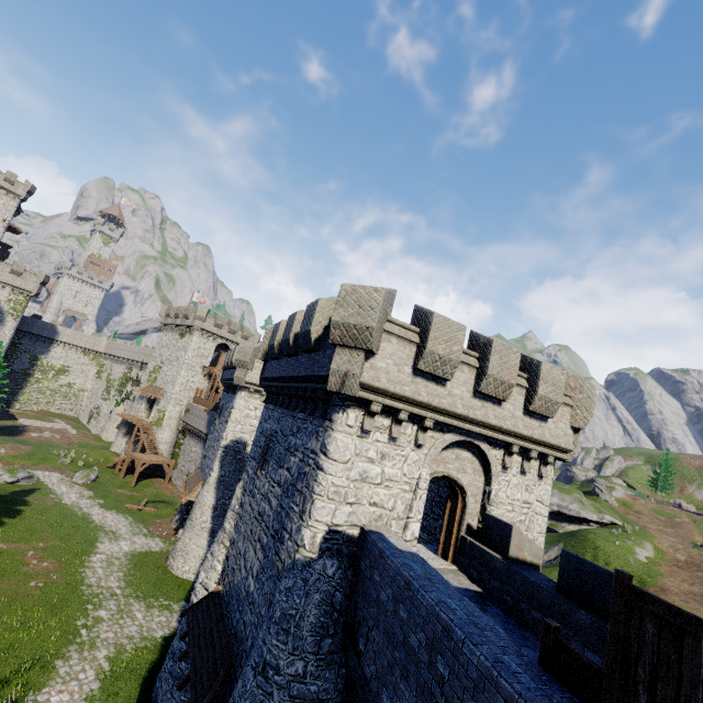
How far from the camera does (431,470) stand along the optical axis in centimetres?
1192

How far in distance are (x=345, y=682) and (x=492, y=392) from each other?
9206 millimetres

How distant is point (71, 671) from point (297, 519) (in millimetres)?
14580

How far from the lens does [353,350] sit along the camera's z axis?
10000 millimetres

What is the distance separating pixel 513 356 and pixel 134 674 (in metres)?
21.4

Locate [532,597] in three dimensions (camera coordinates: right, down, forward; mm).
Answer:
(4558, 6193, 8867)

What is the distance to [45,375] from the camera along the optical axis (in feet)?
210

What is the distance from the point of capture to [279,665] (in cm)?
859

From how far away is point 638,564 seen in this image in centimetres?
3784

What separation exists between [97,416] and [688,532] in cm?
9510

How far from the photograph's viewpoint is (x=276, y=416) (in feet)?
52.1

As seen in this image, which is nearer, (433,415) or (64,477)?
(433,415)

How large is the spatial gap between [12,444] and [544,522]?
55.6 m

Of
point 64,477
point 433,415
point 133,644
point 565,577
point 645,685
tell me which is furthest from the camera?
point 64,477

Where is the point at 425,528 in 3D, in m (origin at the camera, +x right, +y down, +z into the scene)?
(3.52, 8.43, 16.70)

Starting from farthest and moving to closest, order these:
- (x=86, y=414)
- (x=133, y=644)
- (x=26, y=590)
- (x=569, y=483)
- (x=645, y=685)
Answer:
(x=569, y=483)
(x=86, y=414)
(x=26, y=590)
(x=133, y=644)
(x=645, y=685)

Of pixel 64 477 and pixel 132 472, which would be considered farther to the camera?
pixel 132 472

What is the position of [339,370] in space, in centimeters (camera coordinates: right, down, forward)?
(-33, 55, 997)

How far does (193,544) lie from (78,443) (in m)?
40.5

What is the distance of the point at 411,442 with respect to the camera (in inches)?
439

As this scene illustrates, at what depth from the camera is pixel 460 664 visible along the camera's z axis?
17.3 feet

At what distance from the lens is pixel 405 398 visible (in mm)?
10586

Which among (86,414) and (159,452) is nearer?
(159,452)
